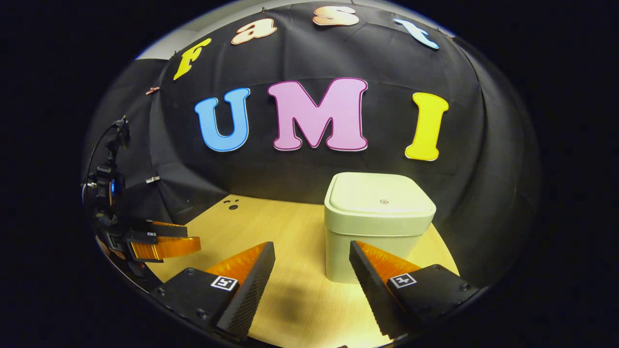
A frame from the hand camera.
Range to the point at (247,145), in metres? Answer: 0.599m
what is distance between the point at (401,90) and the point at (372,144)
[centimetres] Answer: 25.6cm
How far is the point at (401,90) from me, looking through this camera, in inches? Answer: 14.4in
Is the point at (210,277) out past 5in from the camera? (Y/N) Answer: N
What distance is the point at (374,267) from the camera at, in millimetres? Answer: 89mm
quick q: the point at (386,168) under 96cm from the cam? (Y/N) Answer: Y
